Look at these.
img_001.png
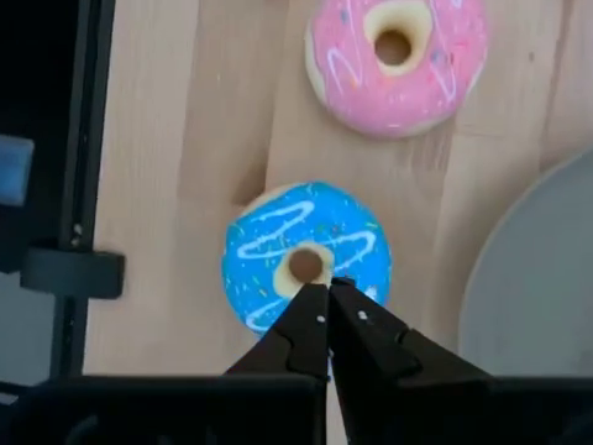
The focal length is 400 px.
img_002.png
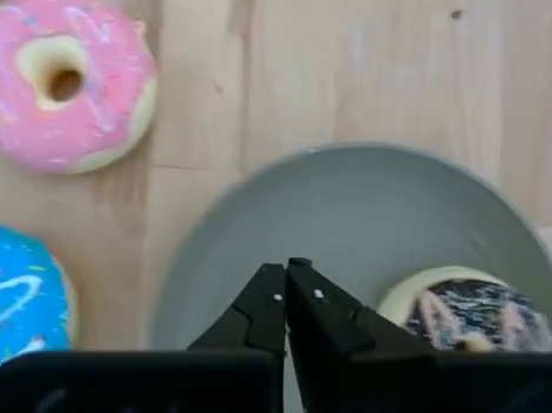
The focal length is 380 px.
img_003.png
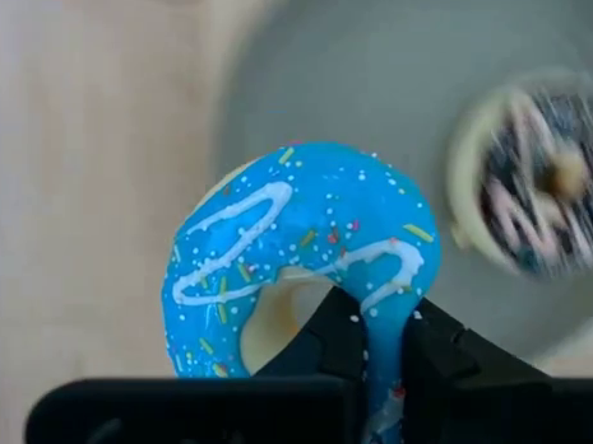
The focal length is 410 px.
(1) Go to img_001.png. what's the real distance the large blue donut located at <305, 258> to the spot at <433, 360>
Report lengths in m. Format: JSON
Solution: {"answer_m": 0.13}
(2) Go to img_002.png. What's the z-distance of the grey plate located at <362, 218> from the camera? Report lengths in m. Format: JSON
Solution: {"answer_m": 0.20}
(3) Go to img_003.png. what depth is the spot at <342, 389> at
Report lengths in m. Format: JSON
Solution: {"answer_m": 0.04}
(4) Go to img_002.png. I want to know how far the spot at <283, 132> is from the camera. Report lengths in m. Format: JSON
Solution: {"answer_m": 0.20}
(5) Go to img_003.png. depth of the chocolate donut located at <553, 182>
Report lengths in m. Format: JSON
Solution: {"answer_m": 0.16}
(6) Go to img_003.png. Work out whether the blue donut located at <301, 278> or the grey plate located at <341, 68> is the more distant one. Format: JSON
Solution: {"answer": "grey plate"}
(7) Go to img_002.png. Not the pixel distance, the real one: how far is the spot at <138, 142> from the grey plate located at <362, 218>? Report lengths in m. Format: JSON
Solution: {"answer_m": 0.12}
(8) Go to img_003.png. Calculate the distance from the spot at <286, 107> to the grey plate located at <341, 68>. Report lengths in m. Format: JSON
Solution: {"answer_m": 0.03}
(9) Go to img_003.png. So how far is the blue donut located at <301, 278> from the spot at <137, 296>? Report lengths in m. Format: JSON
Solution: {"answer_m": 0.14}
